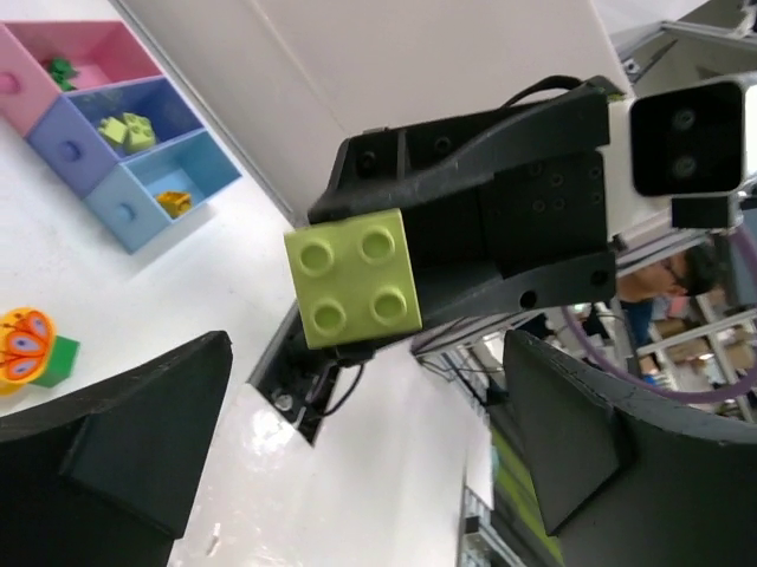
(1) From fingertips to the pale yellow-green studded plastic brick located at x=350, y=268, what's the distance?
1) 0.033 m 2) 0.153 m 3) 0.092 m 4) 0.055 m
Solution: 1) 0.033 m
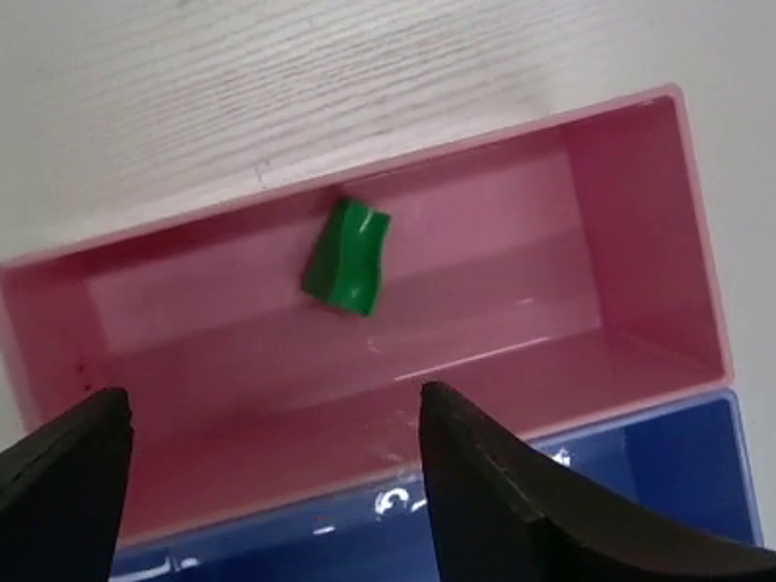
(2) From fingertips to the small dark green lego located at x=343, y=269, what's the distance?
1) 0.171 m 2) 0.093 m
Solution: 2) 0.093 m
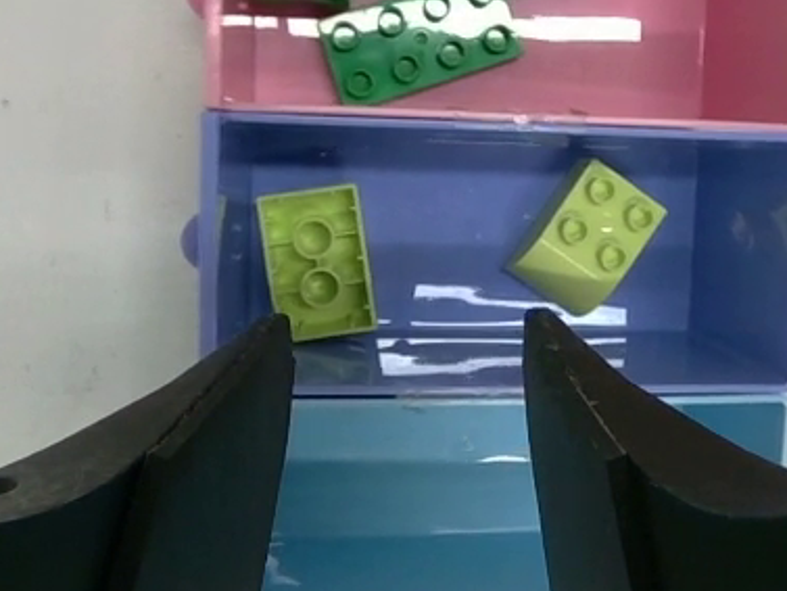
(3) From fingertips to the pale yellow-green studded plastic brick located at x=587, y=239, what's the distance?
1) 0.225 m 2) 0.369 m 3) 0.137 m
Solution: 3) 0.137 m
